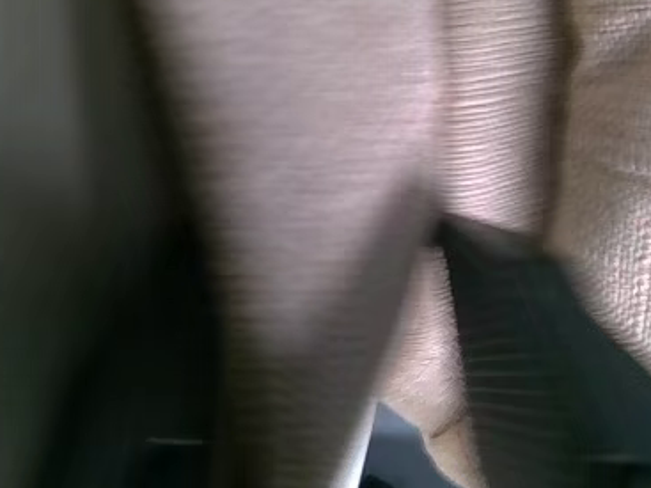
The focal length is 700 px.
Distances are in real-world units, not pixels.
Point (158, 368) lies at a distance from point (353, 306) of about 2.4 centimetres.
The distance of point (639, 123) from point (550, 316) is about 3.1 centimetres.
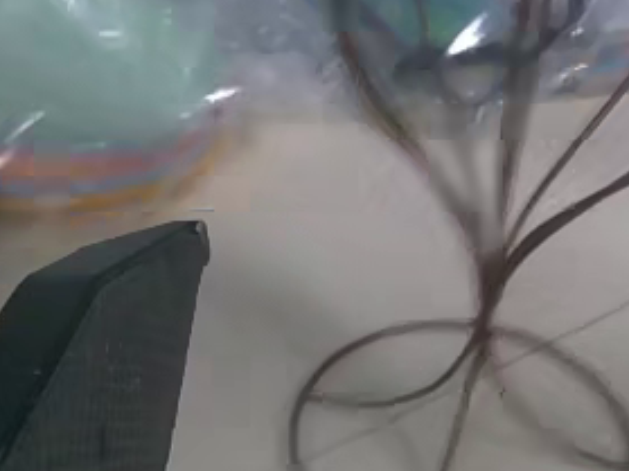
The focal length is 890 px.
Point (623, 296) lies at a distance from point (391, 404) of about 15.4 centimetres.
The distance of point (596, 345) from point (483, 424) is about 8.2 centimetres.
